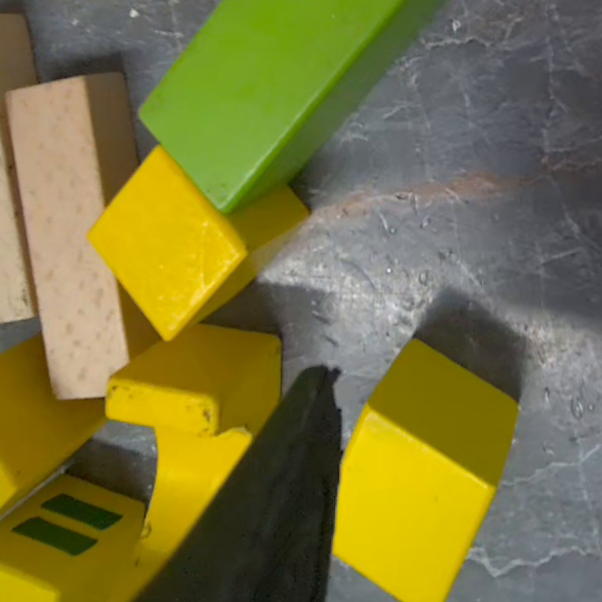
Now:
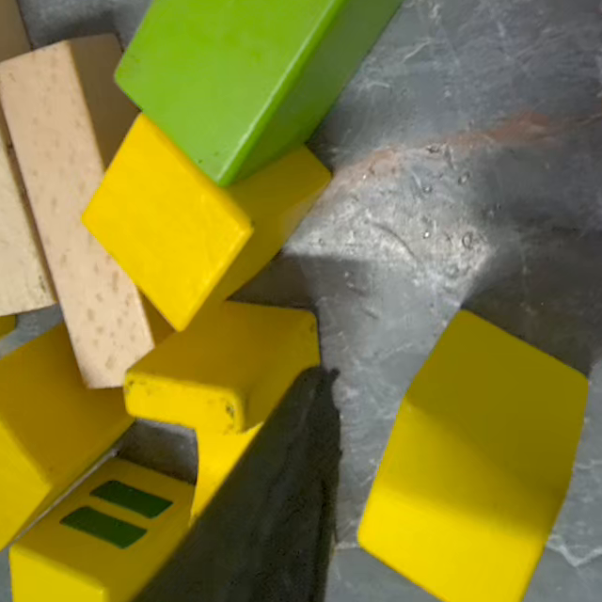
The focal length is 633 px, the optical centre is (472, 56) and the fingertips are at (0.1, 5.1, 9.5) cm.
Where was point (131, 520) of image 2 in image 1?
[81, 531]
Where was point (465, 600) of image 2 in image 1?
[413, 596]
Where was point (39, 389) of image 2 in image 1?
[11, 397]
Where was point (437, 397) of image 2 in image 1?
[393, 415]
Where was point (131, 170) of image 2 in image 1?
[141, 194]
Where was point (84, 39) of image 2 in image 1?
[95, 75]
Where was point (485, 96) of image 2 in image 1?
[449, 154]
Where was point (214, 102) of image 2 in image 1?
[226, 141]
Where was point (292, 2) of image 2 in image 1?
[304, 65]
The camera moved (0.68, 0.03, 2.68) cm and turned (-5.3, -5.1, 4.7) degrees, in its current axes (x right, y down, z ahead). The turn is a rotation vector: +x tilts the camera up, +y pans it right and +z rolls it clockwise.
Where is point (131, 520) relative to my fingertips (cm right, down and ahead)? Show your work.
In image 1: (81, 531)
Lens distortion: small
Without the rotation = (81, 531) rotated by (5.3, 5.1, -4.7) degrees = (209, 451)
Shift in x = 209 − 131 = 78 px
Pixels from centre = 209 − 472 = -263 px
Depth = (focal length × move right − pixels from centre × move ahead) / shift = (633 × 0.68 − (-263) × 2.68) / 78 = (430.44 − (-704.84)) / 78 = 1135.28 / 78 = 14.6 cm
Right of the camera ≈ -7.9 cm
Down from the camera ≈ 10.0 cm
From the fingertips = (right, down, depth) − fingertips = (-7.9, 10.0, 14.6) − (0.1, 5.1, 9.5) = (-8.0, 4.9, 5.1) cm
Would the fingertips close on that exact spot? no
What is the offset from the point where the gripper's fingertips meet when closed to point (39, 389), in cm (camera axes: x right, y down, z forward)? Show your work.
In image 1: (11, 397)
Lens distortion: small
Without the rotation = (11, 397) rotated by (5.3, 5.1, -4.7) degrees = (134, 339)
Shift in x = 134 − 39 = 95 px
Pixels from centre = 134 − 472 = -338 px
Depth = (focal length × move right − pixels from centre × move ahead) / shift = (633 × 0.68 − (-338) × 2.68) / 95 = (430.44 − (-905.84)) / 95 = 1336.28 / 95 = 14.1 cm
Right of the camera ≈ -9.7 cm
Down from the camera ≈ 7.0 cm
From the fingertips = (right, down, depth) − fingertips = (-9.7, 7.0, 14.1) − (0.1, 5.1, 9.5) = (-9.8, 1.9, 4.6) cm
Would the fingertips close on that exact spot? no
